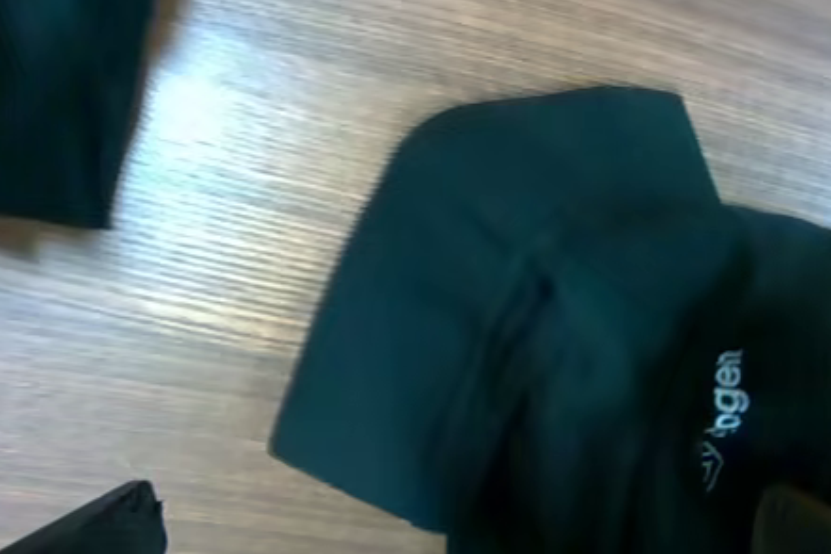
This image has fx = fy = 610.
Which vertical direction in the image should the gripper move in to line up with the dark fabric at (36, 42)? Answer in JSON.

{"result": "up"}

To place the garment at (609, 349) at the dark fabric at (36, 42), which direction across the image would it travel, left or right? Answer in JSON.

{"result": "left"}

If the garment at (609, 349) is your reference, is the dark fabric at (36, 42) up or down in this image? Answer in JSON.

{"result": "up"}

